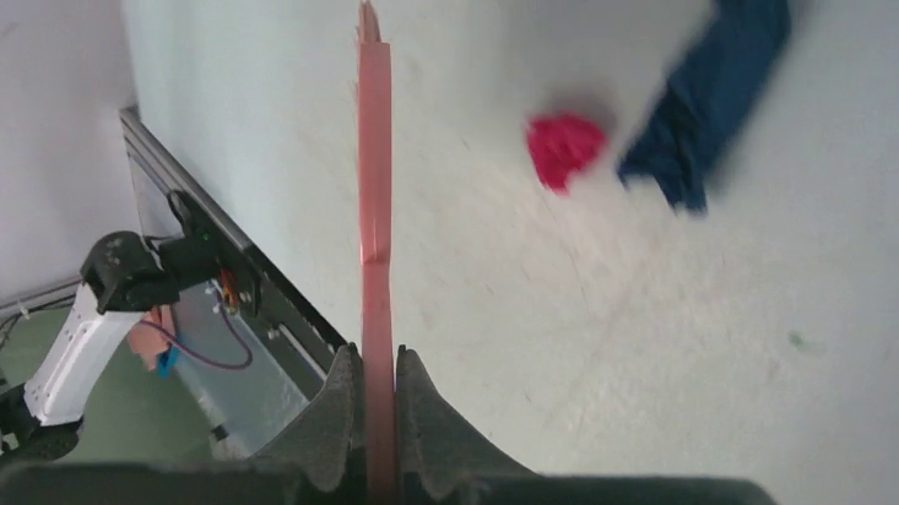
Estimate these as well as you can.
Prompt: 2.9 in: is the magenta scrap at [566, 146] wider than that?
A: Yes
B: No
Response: B

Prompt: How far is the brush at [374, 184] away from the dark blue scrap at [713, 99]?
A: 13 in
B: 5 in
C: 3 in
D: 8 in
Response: B

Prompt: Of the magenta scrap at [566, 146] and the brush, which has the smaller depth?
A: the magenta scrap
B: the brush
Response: B

